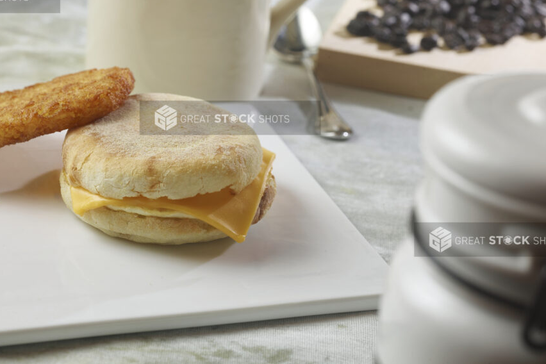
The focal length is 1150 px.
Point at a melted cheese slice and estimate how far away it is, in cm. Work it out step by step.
Location: (195, 207)
Edges: (73, 205), (257, 202)
Span in the image = √((257 - 73)² + (205 - 202)²) = 184 px
Physical span ≈ 7.3 cm
Distance from the camera = focal length · physical span / span in the image = 1150 · 7.3 / 184 = 45.6 cm
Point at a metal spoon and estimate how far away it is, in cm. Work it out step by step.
Location: (303, 53)
Edges: (293, 18), (336, 140)
Span in the image = √((336 - 293)² + (140 - 18)²) = 129 px
Physical span ≈ 7.4 cm
Distance from the camera = focal length · physical span / span in the image = 1150 · 7.4 / 129 = 66.0 cm
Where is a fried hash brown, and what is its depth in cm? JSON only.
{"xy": [20, 113], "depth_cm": 47.3}
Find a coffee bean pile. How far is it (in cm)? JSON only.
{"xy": [456, 15], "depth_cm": 67.6}
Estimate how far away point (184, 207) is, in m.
0.447
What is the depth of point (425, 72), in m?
0.614
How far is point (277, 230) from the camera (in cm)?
47.6
